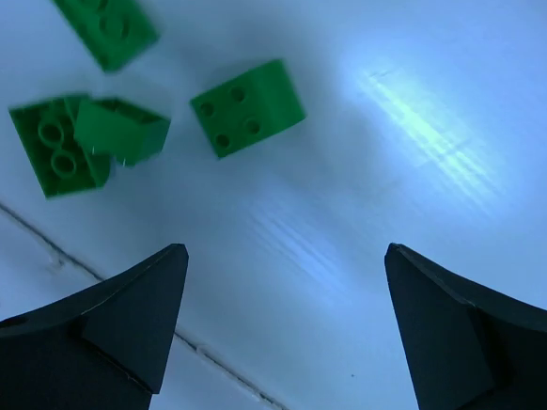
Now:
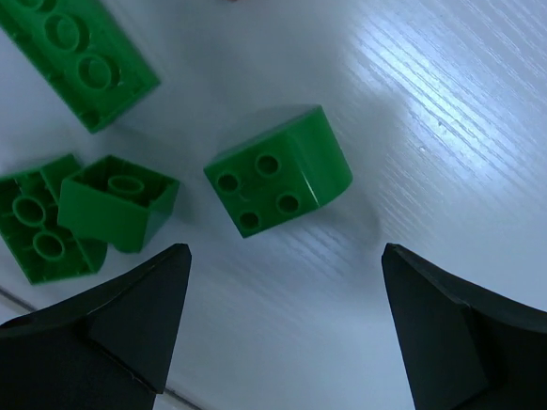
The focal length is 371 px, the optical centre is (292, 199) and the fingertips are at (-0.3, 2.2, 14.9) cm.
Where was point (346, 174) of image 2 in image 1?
[302, 111]
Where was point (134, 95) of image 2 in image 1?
[138, 47]
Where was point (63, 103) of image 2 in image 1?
[84, 50]
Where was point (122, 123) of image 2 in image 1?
[127, 70]
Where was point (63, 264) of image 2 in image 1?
[74, 181]
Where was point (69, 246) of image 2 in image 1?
[79, 166]
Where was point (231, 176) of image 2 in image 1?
[210, 103]
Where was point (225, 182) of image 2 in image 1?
[205, 109]
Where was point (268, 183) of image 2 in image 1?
[237, 109]
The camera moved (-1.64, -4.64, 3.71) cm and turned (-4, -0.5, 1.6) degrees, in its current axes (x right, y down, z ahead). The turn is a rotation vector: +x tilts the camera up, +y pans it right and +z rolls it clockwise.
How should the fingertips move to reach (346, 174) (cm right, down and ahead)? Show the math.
In image 1: (302, 111)
Lens distortion: small
With the camera's turn undone = (302, 111) rotated by (4, 0.5, -1.6) degrees = (303, 83)
Disparity in y = 83 - 174 = -91 px
Pixels from centre = 83 - 199 = -116 px
Depth = (focal length × move down - pixels from centre × move ahead) / disparity = (371 × (-4.64) - (-116) × 3.71) / (-91) = (-1721.44 - (-430.36)) / (-91) = -1291.08 / (-91) = 14.2 cm
Right of the camera = (x - centre x) × depth / focal length = (346 - 292) × 14.2 / 371 = 2.1 cm
Down from the camera = (y - centre y) × depth / focal length = (174 - 199) × 14.2 / 371 = -1.0 cm
Offset = (right, down, depth) - fingertips = (2.1, -1.0, 14.2) - (-0.3, 2.2, 14.9) = (2.4, -3.2, -0.7) cm
Between the fingers? no
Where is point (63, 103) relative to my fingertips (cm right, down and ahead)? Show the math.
In image 1: (84, 50)
Lens distortion: small
With the camera's turn undone = (84, 50) rotated by (4, 0.5, -1.6) degrees = (77, 26)
Disparity in y = 26 - 103 = -77 px
Pixels from centre = 26 - 199 = -173 px
Depth = (focal length × move down - pixels from centre × move ahead) / disparity = (371 × (-4.64) - (-173) × 3.71) / (-77) = (-1721.44 - (-641.83)) / (-77) = -1079.61 / (-77) = 14.0 cm
Right of the camera ≈ -8.8 cm
Down from the camera ≈ -3.6 cm
Offset = (right, down, depth) - fingertips = (-8.8, -3.6, 14.0) - (-0.3, 2.2, 14.9) = (-8.5, -5.8, -0.9) cm
Between the fingers? no
